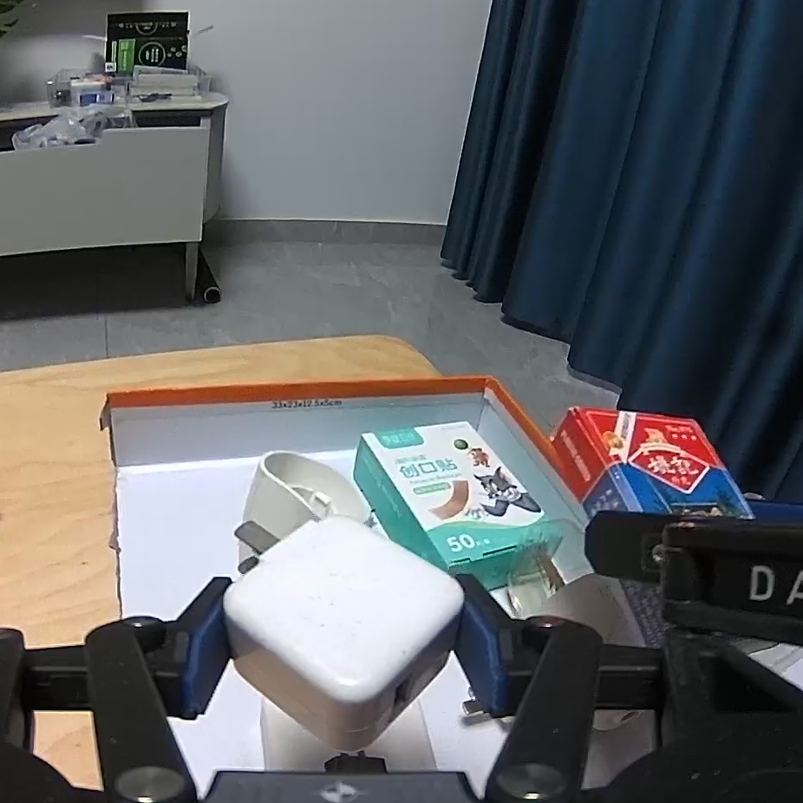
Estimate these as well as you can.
Assess: is the white charger at pixel (346, 616) too wide for a finger spread of 2 cm? yes
Would a person carrying the teal plaster box at pixel (450, 499) over to the shallow orange-edged box at pixel (294, 399) have to move it toward the right or the left side of the photo? left
Given the white charger at pixel (346, 616), is the shallow orange-edged box at pixel (294, 399) down or up from it in the picture? up
Okay, so there's the white charger at pixel (346, 616). Is the teal plaster box at pixel (450, 499) farther from the camera than that, or closer? farther
The white charger at pixel (346, 616) is fixed. To meet it, should the shallow orange-edged box at pixel (294, 399) go farther from the camera or closer to the camera? Reply with one of those two words. closer
